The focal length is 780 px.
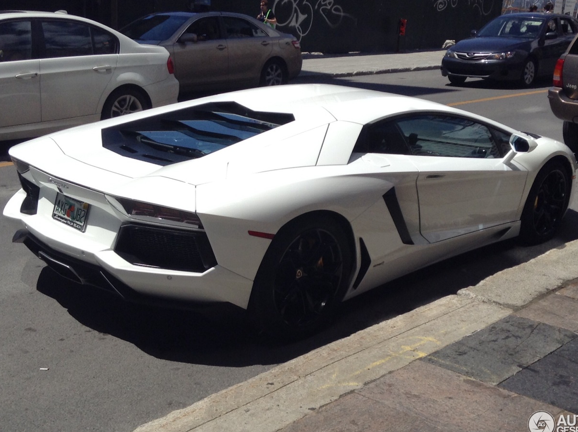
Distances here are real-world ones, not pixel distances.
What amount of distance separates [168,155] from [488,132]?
260 centimetres

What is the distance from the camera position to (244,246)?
4068 mm

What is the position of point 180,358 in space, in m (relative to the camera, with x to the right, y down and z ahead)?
(-0.61, 0.79, 4.35)

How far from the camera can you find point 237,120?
5064mm

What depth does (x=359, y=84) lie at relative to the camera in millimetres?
17685

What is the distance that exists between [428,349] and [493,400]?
0.62 metres

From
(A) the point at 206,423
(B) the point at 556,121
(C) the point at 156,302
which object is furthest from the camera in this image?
(B) the point at 556,121

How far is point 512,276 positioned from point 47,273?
324cm

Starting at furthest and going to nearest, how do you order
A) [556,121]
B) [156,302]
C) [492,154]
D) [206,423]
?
[556,121] > [492,154] > [156,302] > [206,423]

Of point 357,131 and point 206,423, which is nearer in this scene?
point 206,423

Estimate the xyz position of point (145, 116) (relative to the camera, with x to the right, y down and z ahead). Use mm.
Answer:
(-984, -683, 5347)

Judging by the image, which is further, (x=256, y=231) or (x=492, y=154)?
(x=492, y=154)

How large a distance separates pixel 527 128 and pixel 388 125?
7705mm

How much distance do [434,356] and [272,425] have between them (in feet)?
3.60

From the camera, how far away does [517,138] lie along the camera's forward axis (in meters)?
5.86

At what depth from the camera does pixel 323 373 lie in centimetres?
394

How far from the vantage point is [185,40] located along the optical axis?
43.0 ft

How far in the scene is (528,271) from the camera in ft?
18.2

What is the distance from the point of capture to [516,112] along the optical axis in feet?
44.6

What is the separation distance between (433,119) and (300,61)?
10.4m

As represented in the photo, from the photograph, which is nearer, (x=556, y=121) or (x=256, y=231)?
(x=256, y=231)

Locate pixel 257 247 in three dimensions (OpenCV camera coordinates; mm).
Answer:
(-167, 164, 4118)

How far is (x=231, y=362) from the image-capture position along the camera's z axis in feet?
14.2
